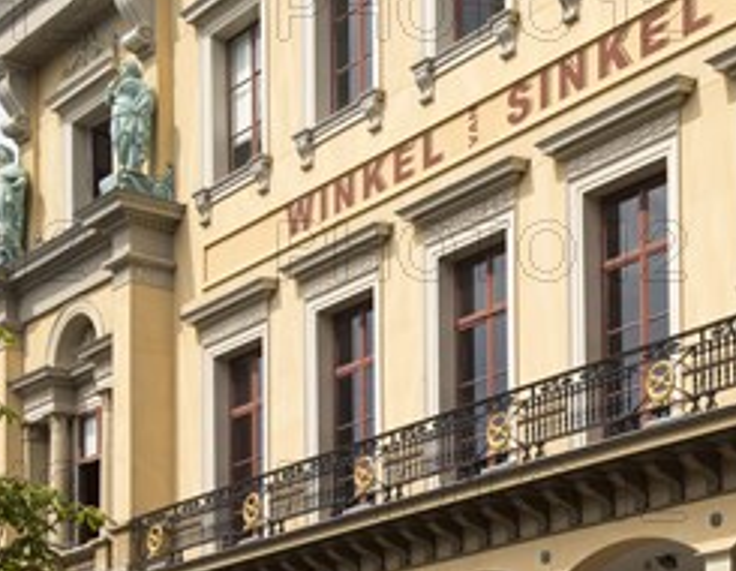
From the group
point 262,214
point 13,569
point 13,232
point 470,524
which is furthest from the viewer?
point 13,232

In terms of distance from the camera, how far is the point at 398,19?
2963cm

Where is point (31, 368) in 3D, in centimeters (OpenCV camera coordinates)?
(-521, 130, 3775)

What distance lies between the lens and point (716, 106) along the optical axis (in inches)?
933

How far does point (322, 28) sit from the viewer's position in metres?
31.6

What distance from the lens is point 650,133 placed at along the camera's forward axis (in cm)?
2464

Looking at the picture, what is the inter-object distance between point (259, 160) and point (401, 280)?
401 centimetres

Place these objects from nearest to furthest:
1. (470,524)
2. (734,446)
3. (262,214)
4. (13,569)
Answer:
(13,569) < (734,446) < (470,524) < (262,214)

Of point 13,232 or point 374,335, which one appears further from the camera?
point 13,232

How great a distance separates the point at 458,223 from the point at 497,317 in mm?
1234

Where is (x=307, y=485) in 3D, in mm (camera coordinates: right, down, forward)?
(-760, 2519, 30263)

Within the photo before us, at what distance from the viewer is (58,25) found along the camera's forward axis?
37621 mm

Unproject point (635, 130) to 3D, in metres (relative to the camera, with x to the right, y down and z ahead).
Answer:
(2.78, -1.61, 24.87)

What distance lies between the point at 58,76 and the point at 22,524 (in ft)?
76.0

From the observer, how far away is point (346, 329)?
1213 inches

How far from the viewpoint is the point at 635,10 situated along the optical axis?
2501cm

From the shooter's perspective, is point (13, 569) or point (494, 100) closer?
point (13, 569)

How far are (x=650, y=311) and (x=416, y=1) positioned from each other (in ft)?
20.6

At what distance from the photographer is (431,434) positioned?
27.5 metres

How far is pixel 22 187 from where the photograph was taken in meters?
38.7

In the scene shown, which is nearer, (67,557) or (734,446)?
(734,446)

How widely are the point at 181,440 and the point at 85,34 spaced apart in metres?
7.15

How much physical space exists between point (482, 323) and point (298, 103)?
5143 millimetres
